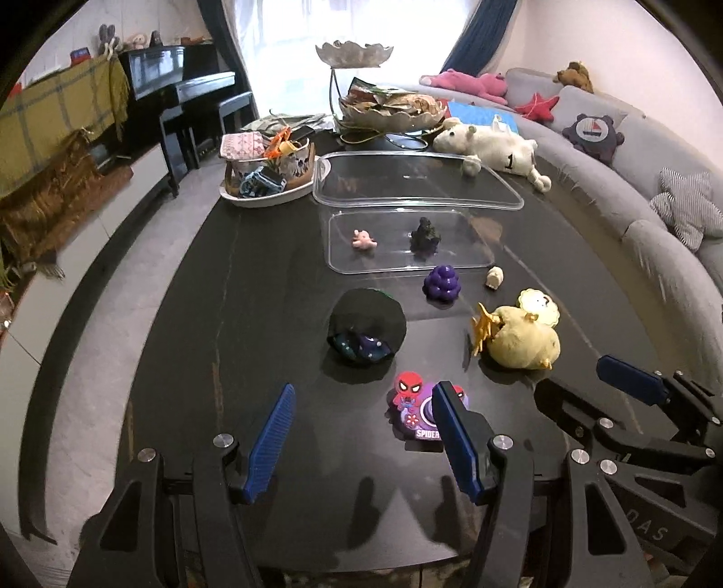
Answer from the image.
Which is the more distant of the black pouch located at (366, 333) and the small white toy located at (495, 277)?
small white toy

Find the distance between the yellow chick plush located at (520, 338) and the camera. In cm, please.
21.6

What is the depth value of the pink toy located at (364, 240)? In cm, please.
29.2

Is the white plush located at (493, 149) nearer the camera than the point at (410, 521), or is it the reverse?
point at (410, 521)

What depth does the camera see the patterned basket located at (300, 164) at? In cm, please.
44.3

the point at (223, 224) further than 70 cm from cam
No.

